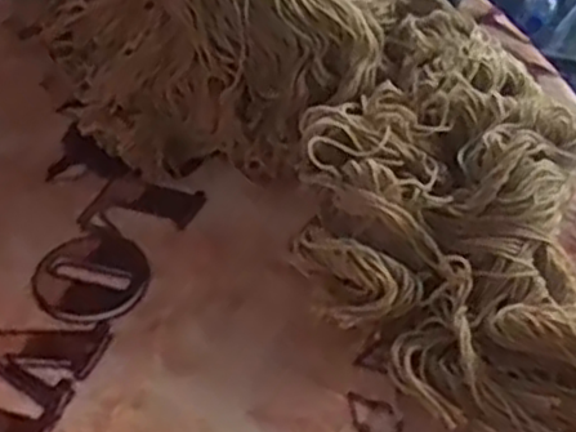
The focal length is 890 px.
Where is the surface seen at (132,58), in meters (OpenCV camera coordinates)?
(-0.091, -0.093, 0.530)

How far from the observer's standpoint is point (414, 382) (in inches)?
16.21

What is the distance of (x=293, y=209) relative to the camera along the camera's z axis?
1.651 ft

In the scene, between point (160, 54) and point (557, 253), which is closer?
point (557, 253)

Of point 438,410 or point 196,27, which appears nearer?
point 438,410

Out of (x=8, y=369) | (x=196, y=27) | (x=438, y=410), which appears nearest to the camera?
(x=438, y=410)

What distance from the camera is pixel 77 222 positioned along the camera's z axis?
0.508m

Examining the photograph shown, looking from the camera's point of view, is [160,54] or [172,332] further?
[160,54]

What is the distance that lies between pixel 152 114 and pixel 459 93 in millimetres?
182

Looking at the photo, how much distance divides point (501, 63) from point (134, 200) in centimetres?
23.7

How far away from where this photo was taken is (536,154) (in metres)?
0.468

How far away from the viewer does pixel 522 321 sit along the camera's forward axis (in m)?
0.414

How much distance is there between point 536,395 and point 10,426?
23.9cm

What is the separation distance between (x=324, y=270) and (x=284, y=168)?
0.086 metres

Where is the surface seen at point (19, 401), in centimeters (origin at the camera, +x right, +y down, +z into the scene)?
(-12.3, 8.5, 43.0)

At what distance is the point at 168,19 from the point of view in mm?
516

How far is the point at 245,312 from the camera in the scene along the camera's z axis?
0.454 metres

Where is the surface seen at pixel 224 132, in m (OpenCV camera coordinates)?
(-0.037, -0.049, 0.524)

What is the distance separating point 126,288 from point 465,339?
0.579ft

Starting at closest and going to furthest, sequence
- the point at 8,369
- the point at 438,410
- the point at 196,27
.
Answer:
1. the point at 438,410
2. the point at 8,369
3. the point at 196,27

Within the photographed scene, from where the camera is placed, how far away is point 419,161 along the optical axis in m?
0.478

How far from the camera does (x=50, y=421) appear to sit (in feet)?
1.385
